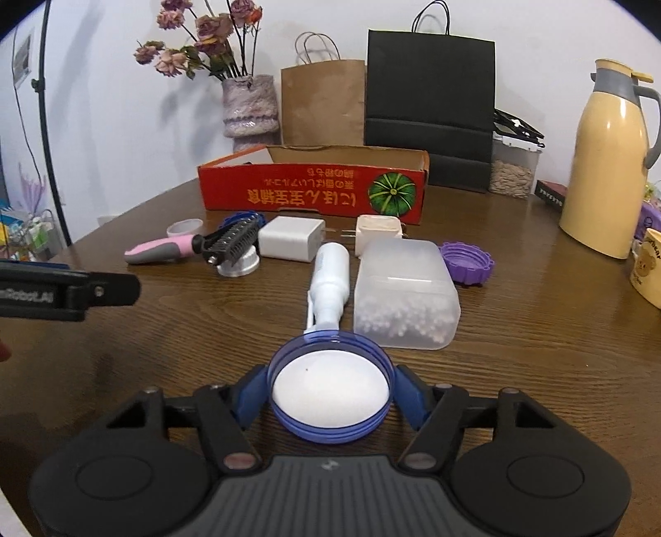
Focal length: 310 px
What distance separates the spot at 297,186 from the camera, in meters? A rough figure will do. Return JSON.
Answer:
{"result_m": 0.38}
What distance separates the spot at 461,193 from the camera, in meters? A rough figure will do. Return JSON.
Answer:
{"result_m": 0.52}
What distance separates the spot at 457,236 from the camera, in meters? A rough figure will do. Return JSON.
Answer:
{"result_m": 0.34}
